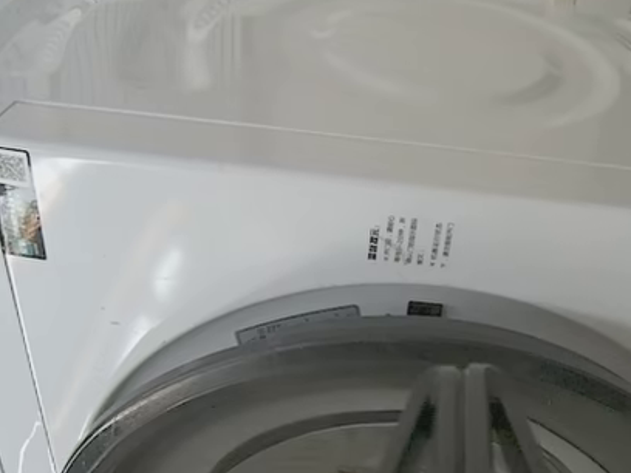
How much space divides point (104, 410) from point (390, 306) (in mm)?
193

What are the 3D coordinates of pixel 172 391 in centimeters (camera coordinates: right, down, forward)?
(-8.2, 8.9, 44.3)

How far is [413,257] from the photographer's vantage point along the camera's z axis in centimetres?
43.6

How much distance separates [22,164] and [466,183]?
0.781 ft

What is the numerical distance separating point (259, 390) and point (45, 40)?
0.298m

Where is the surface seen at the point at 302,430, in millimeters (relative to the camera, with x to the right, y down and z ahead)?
(-10, 125, 486)

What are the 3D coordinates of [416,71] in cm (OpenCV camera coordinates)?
(7.5, -12.2, 58.3)

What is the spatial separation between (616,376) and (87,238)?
12.18 inches

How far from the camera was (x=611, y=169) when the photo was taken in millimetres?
441

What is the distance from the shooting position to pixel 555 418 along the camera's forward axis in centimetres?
42.3

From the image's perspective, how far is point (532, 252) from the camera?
42.4 cm

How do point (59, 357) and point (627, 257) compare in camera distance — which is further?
point (59, 357)

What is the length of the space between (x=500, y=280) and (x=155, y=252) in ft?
0.652

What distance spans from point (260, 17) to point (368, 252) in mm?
308

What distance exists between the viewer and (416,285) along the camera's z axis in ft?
1.454

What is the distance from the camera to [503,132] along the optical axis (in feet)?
1.575

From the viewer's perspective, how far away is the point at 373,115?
1.629 feet

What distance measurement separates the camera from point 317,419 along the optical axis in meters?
0.471

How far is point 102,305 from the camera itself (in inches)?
18.85
